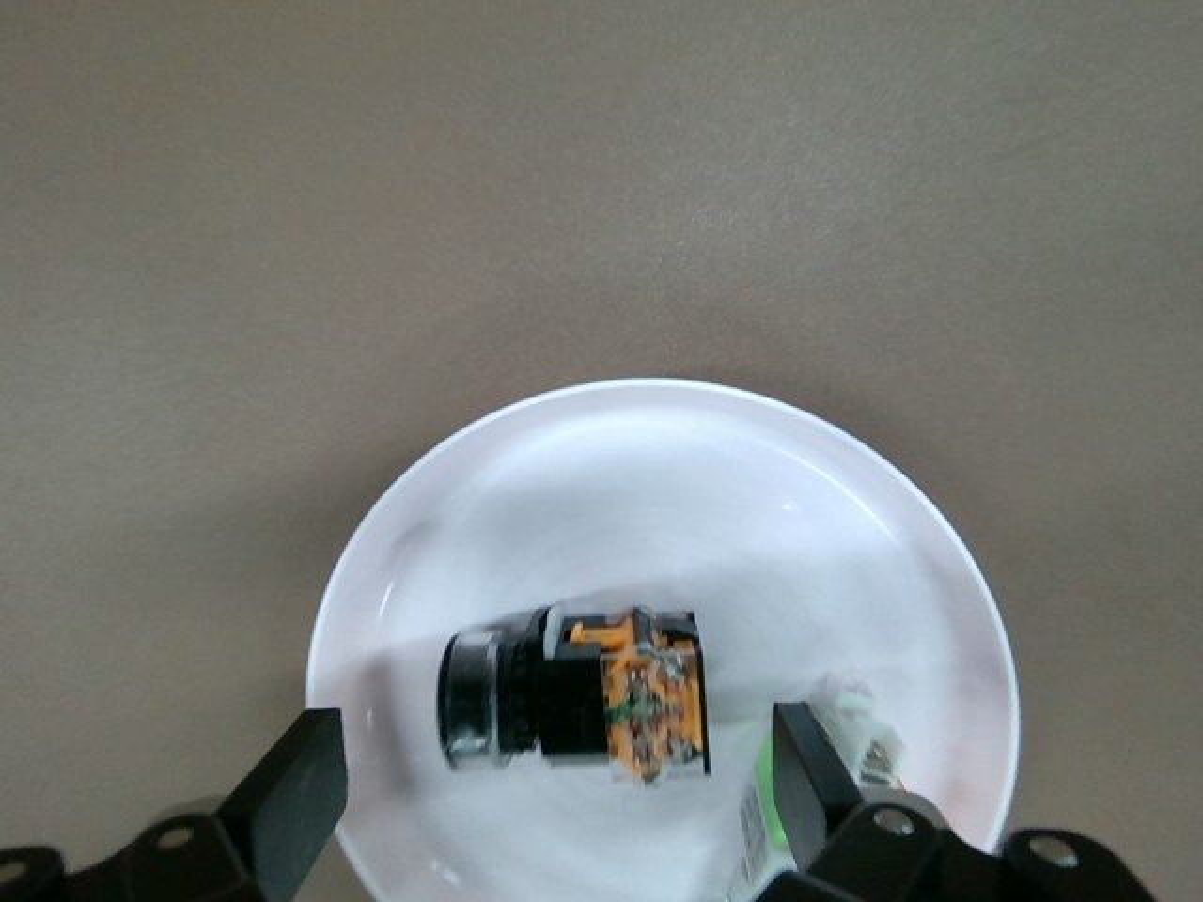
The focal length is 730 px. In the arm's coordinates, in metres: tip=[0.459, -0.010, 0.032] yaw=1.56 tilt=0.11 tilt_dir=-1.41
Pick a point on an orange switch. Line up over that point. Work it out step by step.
Orange switch: at (576, 690)
Spot straight below the gripper: (571, 677)
Error right in the picture: about 0.001 m
Error up in the picture: about -0.003 m
Picture right, in the arm's axes = (cos(yaw), sin(yaw)) = (cos(1.56), sin(1.56)) = (0.011, 1.000)
Picture up, in the arm's axes = (-sin(yaw), cos(yaw)) = (-1.000, 0.011)
Move = error right * picture right + error up * picture up = 0.001 * (0.011, 1.000) + (-0.003) * (-1.000, 0.011) = (0.003, 0.001) m
New position = tip + move = (0.459, -0.010) + (0.003, 0.001) = (0.462, -0.009) m
Distance to move = sqrt(0.003^2 + 0.001^2) = 0.003 m
Lined up to begin with (within 0.02 m)? 0.003 < 0.02, so yes
